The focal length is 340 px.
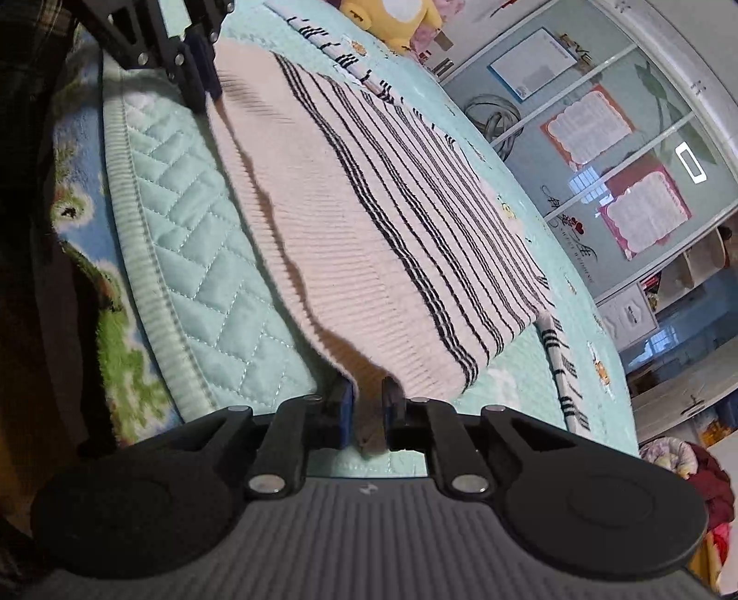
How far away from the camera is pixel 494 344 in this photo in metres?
0.271

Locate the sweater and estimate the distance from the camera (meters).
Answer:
(382, 230), 0.240 meters

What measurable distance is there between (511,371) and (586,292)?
4.237 ft

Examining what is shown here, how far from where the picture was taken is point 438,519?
0.047 meters

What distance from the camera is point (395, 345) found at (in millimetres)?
182

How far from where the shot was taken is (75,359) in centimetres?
8.0

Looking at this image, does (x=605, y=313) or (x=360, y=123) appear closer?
(x=360, y=123)

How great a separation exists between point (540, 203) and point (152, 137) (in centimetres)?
250.9

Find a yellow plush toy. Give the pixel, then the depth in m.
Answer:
(393, 16), 1.064 m

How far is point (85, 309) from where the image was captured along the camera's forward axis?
3.44 inches

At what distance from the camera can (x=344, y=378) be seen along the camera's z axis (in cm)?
15.0

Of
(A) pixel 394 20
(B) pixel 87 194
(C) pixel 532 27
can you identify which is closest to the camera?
(B) pixel 87 194

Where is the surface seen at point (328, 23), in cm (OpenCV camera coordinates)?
(-10.3, -70.2, 66.8)

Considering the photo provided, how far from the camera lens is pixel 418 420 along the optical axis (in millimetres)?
95

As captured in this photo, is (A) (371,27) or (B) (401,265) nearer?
(B) (401,265)

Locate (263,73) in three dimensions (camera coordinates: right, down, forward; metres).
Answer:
(-0.089, -0.192, 0.237)

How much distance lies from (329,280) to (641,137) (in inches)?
103.79

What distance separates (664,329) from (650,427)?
1141 millimetres

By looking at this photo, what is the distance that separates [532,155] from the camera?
2134 millimetres
